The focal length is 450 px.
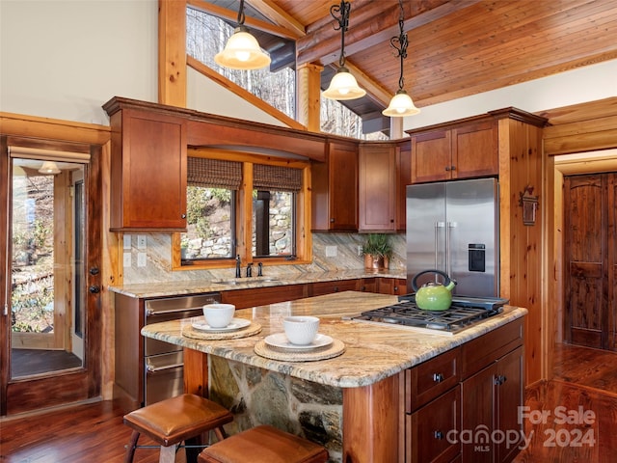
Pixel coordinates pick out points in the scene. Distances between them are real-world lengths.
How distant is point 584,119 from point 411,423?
351 cm

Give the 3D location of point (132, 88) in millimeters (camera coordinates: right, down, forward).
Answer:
(-1526, -1242, 3926)

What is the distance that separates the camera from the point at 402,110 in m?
3.06

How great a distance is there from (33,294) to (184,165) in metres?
1.53

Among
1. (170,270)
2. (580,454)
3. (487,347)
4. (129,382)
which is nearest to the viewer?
(487,347)

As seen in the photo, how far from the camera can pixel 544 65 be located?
436 cm

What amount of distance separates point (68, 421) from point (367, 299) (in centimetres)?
230

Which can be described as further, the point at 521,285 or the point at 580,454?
the point at 521,285

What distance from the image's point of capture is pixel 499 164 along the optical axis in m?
3.81

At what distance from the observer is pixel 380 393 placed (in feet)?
4.88

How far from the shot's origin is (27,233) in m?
3.44

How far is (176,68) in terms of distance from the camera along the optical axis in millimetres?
4051

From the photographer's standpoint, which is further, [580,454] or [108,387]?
[108,387]

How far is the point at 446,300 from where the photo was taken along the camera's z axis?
2244 mm

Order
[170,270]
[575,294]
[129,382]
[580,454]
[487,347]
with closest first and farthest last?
[487,347] → [580,454] → [129,382] → [170,270] → [575,294]

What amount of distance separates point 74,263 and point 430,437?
3095 millimetres

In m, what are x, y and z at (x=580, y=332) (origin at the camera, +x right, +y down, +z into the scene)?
(3.26, 1.21, 5.42)

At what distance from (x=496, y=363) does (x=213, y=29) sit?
394 cm

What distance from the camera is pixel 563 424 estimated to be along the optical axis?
10.5 feet

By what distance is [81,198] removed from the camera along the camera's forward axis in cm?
368

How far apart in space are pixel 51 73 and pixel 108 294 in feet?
5.88

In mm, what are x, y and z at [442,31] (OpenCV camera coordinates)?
(1364, -2029, 4590)
